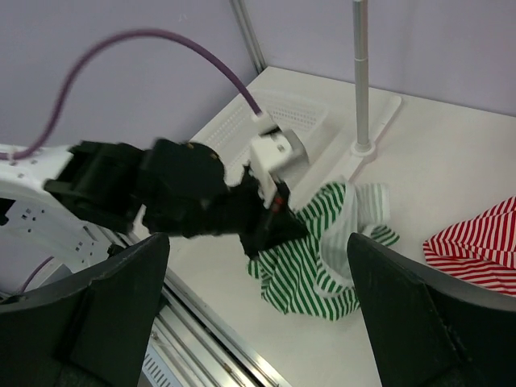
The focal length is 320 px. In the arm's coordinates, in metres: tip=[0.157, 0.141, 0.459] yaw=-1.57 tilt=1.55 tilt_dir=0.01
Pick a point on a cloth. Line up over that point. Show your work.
Cloth: pixel (303, 273)
Where the gripper would land: (350, 383)
Gap right in the picture ≈ -0.028 m
Gap up in the picture ≈ 0.109 m
Picture right, in the arm's axes = (cos(yaw), sin(yaw)) = (cos(-1.57), sin(-1.57)) = (0.001, -1.000)
Picture up, in the arm's axes = (-sin(yaw), cos(yaw)) = (1.000, 0.001)
Move = gap right · picture right + gap up · picture up = -0.028 · (0.001, -1.000) + 0.109 · (1.000, 0.001) = (0.109, 0.028) m
Goal = tip + move = (0.157, 0.141) + (0.109, 0.028) = (0.266, 0.169) m
Distance to move = √(0.109² + 0.028²) = 0.113 m
Already lined up (within 0.02 m)? 0.113 ≥ 0.02, so no
